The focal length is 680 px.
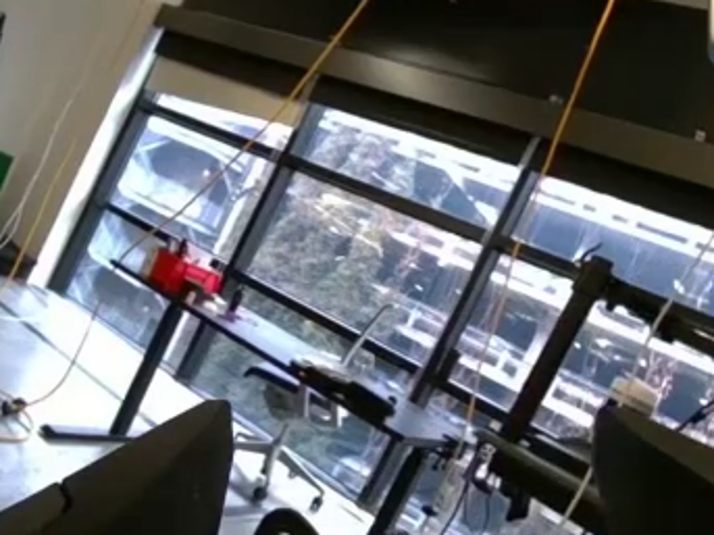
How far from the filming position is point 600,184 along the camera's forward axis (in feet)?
11.469

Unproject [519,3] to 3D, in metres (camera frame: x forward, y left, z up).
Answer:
(3.772, -0.882, 1.432)

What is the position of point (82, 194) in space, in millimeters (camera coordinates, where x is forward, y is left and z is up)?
(4864, 1981, 521)

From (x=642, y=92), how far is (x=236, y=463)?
277.0 cm

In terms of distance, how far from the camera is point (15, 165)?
5.005m

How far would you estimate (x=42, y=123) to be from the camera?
16.261ft

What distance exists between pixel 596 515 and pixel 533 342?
2.422m

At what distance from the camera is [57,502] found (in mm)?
68

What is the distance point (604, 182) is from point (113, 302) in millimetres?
3226

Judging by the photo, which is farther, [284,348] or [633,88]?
[633,88]

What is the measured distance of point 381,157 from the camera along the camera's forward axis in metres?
4.050

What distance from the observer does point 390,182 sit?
3991 mm

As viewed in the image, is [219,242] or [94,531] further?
[219,242]

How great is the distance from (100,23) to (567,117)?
3.411m

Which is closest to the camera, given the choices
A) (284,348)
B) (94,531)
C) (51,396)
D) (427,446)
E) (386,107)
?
(94,531)

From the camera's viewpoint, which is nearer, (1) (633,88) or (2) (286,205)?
(1) (633,88)

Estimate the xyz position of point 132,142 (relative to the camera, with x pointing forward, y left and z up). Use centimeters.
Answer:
(494.2, 163.6, 90.3)

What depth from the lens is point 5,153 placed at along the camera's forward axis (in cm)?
487.4

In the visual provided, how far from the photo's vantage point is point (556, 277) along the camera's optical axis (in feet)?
11.401

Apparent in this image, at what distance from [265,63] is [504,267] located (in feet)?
7.138

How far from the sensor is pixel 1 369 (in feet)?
10.275

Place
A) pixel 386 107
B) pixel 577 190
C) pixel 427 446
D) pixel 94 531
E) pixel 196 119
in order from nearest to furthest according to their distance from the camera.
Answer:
pixel 94 531 → pixel 427 446 → pixel 577 190 → pixel 386 107 → pixel 196 119

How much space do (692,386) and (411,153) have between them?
6.424ft
